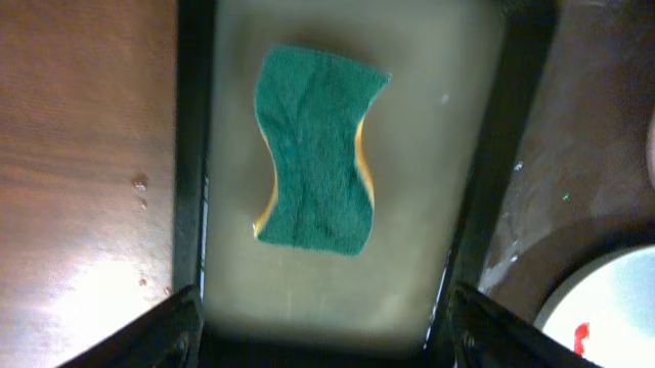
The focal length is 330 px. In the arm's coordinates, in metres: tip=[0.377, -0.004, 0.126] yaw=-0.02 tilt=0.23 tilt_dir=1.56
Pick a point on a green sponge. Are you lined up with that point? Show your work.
Green sponge: at (317, 91)
Spot straight below the gripper: (328, 201)
Gap right in the picture ~ -0.007 m
Gap up in the picture ~ 0.064 m
Picture right, in the arm's axes = (cos(yaw), sin(yaw)) = (cos(-0.02), sin(-0.02)) = (1.000, -0.020)
Picture up, in the arm's axes = (-sin(yaw), cos(yaw)) = (0.020, 1.000)
Move = gap right * picture right + gap up * picture up = -0.007 * (1.000, -0.020) + 0.064 * (0.020, 1.000) = (-0.006, 0.064) m
Goal = tip + move = (0.377, -0.004) + (-0.006, 0.064) = (0.371, 0.060) m
Length of the move = sqrt((-0.006)**2 + 0.064**2) = 0.064 m
Lined up (within 0.02 m)? 0.064 >= 0.02, so no
